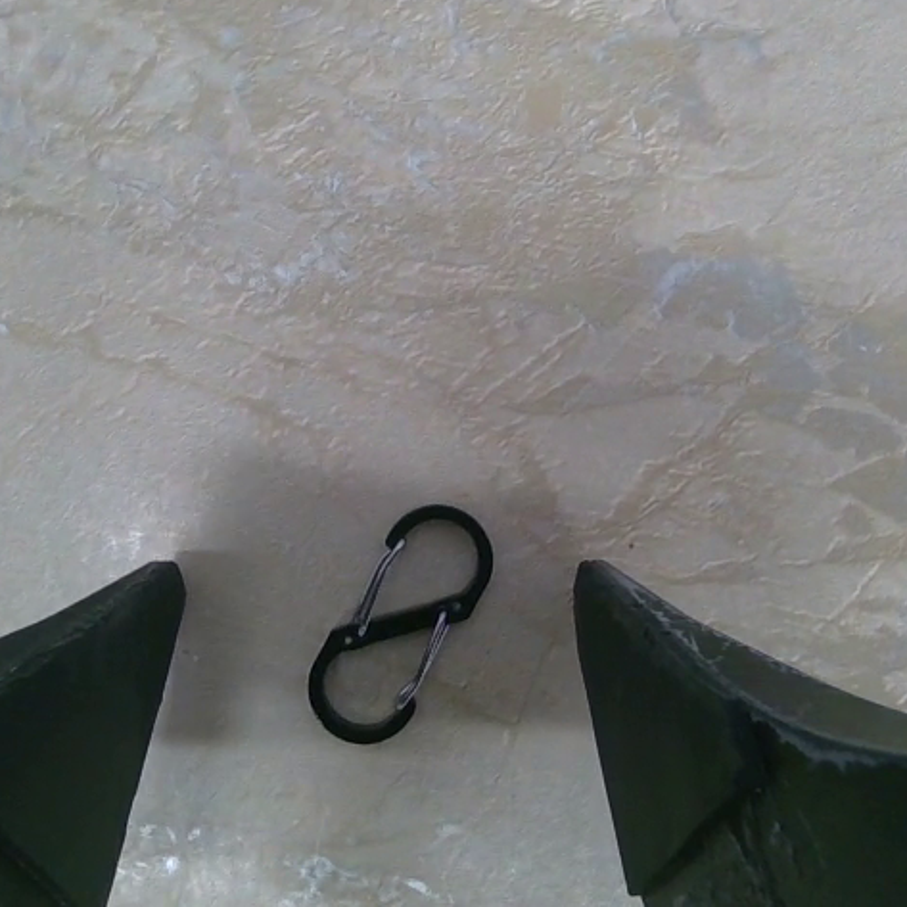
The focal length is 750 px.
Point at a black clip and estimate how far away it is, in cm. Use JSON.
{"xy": [449, 610], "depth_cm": 15.1}
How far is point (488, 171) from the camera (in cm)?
15.6
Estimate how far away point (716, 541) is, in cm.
15.6
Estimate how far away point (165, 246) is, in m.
0.154
